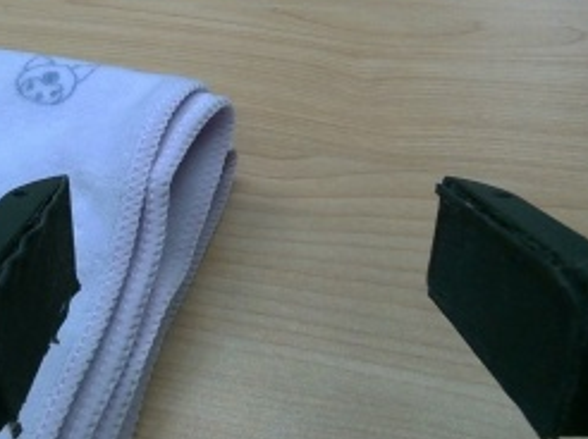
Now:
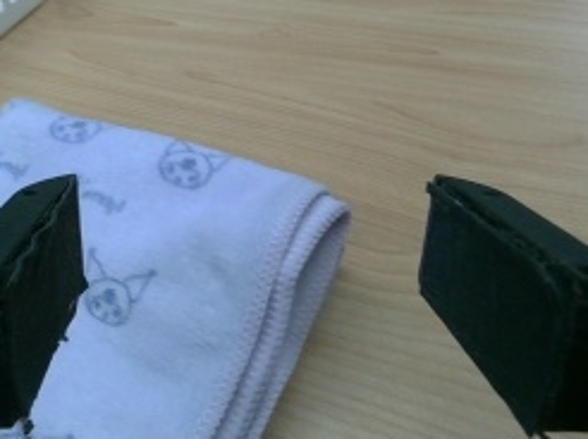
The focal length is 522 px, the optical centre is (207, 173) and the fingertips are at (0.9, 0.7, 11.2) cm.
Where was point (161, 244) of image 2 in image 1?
[18, 167]
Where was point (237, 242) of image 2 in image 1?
[102, 151]
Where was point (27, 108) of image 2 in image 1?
out of view
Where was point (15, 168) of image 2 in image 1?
out of view
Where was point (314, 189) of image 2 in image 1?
[188, 86]
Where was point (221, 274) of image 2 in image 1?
[87, 190]
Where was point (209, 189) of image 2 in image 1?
[73, 102]
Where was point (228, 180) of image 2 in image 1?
[95, 89]
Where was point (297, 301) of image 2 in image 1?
[176, 211]
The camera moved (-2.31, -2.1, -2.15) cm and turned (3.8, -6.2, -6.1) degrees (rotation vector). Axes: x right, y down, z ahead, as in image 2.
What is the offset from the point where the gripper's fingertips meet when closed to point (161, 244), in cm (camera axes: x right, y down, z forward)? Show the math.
Same point in image 1: (18, 167)
Lens distortion: small
Corrected for the turn = (18, 167) rotated by (-3.8, 6.2, 6.1) degrees = (79, 185)
Shift in x = 79 − 161 = -82 px
Pixels from centre = 79 − 207 = -128 px
Depth = (focal length × move right − pixels from centre × move ahead) / shift = (522 × (-2.31) − (-128) × (-2.15)) / (-82) = (-1205.82 − 275.2) / (-82) = -1481.02 / (-82) = 18.1 cm
Right of the camera = (x − centre x) × depth / focal length = (161 − 207) × 18.1 / 522 = -1.6 cm
Down from the camera = (y − centre y) × depth / focal length = (244 − 173) × 18.1 / 522 = 2.5 cm
Offset = (right, down, depth) − fingertips = (-1.6, 2.5, 18.1) − (0.9, 0.7, 11.2) = (-2.5, 1.8, 6.9) cm
Between the fingers? no
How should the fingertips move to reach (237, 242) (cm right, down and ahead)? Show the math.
Same point in image 1: (102, 151)
Lens distortion: small
Corrected for the turn = (102, 151) rotated by (-3.8, 6.2, 6.1) degrees = (161, 178)
Shift in x = 161 − 237 = -76 px
Pixels from centre = 161 − 207 = -46 px
Depth = (focal length × move right − pixels from centre × move ahead) / shift = (522 × (-2.31) − (-46) × (-2.15)) / (-76) = (-1205.82 − 98.9) / (-76) = -1304.72 / (-76) = 17.2 cm
Right of the camera = (x − centre x) × depth / focal length = (237 − 207) × 17.2 / 522 = 1.0 cm
Down from the camera = (y − centre y) × depth / focal length = (242 − 173) × 17.2 / 522 = 2.3 cm
Offset = (right, down, depth) − fingertips = (1.0, 2.3, 17.2) − (0.9, 0.7, 11.2) = (0.1, 1.6, 6.0) cm
Between the fingers? no
